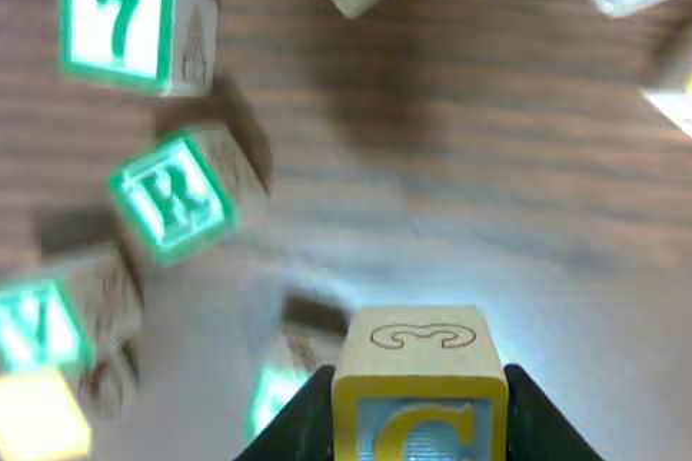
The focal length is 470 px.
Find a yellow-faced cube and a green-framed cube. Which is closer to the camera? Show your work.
Yellow-faced cube: at (418, 385), depth ≈ 7.4 cm
Green-framed cube: at (139, 19), depth ≈ 12.2 cm
Comparison: 7.4 < 12.2
Closer to the camera: yellow-faced cube
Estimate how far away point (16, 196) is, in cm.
16.5
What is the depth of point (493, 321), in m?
0.181
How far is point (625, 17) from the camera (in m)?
0.153
